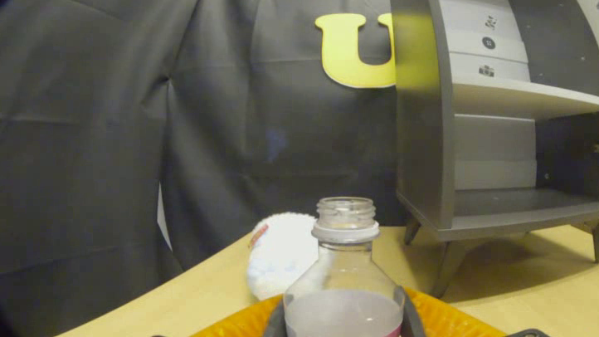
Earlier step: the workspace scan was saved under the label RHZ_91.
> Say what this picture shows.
A gripper holds an uncapped clear bottle in front of a small grey shelf unit, a fluffy white object and a dark cloth backdrop.
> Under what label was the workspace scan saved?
The workspace scan was saved under the label RHZ_91.
> how far away is the grey cabinet at (x=423, y=94) from the camera in this shot
Approximately 34.7cm.
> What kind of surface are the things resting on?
A light tan tabletop
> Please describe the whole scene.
An open, clear plastic bottle is held by a gripper with orange parts at the bottom of the view. Behind it, a fluffy white object and a grey shelf unit with legs sit on a light tan surface. A dark cloth hangs across the background with a yellow letter U on it.
> Depth-wise, how much farther is the point at (x=280, y=124) than the point at (x=291, y=275)?
Approximately 45.9cm.
> For the point at (x=311, y=97) and the point at (x=345, y=251), whose distance to the camera is larger?
The point at (x=311, y=97).
